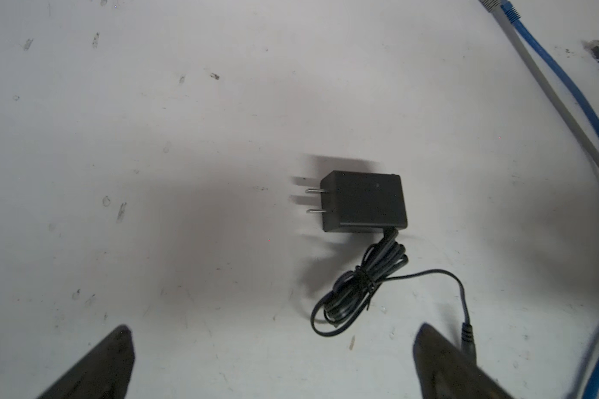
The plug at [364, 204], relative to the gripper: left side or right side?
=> Right.
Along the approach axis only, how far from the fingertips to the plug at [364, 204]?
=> 9.4 cm.
